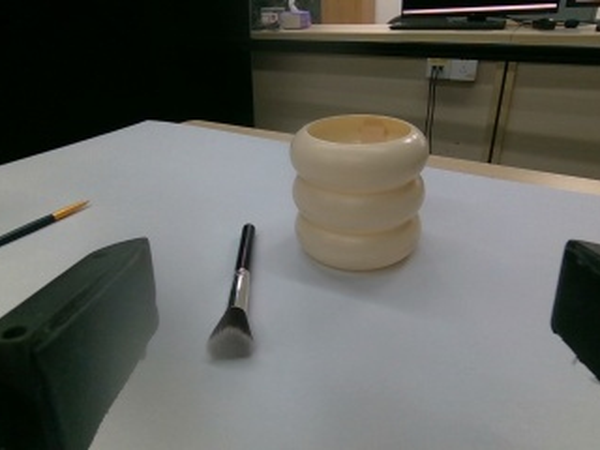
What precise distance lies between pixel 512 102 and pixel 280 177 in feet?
4.055

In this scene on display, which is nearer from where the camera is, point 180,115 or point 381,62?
point 180,115

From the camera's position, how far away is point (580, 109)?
4.221ft

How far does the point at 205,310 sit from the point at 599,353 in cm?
24.2

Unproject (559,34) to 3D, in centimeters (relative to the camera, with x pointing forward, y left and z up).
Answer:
(99.9, -66.0, 48.4)

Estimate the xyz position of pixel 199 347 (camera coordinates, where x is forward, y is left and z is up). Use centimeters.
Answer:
(25.1, 6.1, -7.5)

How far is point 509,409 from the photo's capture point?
20.0cm

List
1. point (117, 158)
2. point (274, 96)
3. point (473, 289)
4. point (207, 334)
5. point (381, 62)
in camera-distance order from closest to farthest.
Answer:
point (207, 334) < point (473, 289) < point (117, 158) < point (381, 62) < point (274, 96)

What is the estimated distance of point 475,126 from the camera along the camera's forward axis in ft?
4.830

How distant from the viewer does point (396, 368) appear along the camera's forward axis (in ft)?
0.749

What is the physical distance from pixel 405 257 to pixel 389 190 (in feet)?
0.240

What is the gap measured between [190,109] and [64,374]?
1.504 m

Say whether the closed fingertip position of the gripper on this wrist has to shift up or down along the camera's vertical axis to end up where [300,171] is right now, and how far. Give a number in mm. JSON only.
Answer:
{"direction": "up", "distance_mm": 45}

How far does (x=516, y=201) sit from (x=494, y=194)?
2.4 centimetres

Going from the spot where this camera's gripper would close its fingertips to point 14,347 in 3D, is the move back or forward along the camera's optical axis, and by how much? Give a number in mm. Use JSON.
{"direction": "back", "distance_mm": 58}

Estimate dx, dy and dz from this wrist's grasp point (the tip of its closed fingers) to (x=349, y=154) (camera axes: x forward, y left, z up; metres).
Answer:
(0.155, -0.020, 0.052)

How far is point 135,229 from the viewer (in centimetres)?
38.7

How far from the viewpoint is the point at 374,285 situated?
296mm

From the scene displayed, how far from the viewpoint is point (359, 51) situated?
122.0 centimetres

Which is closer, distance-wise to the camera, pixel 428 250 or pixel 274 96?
pixel 428 250

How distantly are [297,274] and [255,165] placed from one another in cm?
24.4

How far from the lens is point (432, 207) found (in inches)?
15.76

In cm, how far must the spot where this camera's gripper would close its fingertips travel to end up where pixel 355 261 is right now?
19.1

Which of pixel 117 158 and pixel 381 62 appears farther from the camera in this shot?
pixel 381 62

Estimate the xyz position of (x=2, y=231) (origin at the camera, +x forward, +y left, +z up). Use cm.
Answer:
(39.7, 28.2, -0.6)

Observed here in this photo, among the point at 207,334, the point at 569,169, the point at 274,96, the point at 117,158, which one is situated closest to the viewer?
the point at 207,334

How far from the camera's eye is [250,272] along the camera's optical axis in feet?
1.015
